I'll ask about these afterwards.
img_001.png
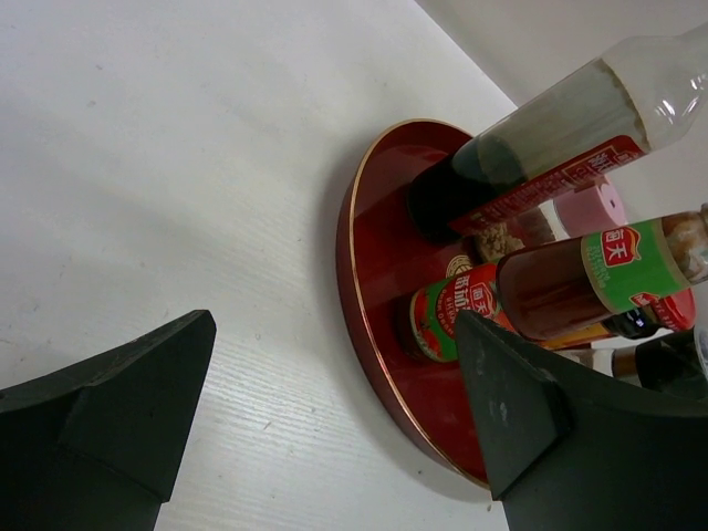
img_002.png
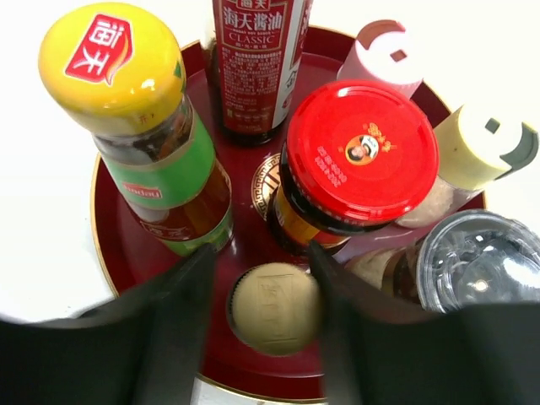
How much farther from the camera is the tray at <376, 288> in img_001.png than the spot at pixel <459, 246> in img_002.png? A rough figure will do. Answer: 6 in
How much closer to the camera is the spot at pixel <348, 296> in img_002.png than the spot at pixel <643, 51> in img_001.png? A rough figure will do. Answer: 6 in
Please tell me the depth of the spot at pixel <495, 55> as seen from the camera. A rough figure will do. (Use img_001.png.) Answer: 22 in
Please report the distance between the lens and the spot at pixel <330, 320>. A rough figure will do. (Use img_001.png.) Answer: 10 in
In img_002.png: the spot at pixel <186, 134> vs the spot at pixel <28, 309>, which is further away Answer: The spot at pixel <28, 309>
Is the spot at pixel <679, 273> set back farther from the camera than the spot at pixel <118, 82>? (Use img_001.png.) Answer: No
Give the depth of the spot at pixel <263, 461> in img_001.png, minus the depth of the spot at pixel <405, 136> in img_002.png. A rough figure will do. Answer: 3 in
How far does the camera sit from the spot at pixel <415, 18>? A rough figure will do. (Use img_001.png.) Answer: 19 in
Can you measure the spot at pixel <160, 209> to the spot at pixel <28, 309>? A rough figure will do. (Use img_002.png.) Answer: 7 in
